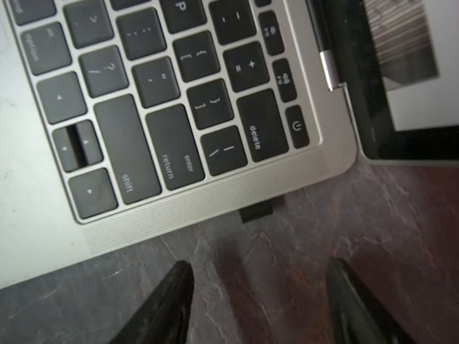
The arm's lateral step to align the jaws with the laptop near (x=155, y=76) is 0.043 m left.
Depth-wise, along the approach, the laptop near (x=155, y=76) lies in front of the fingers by 0.036 m.
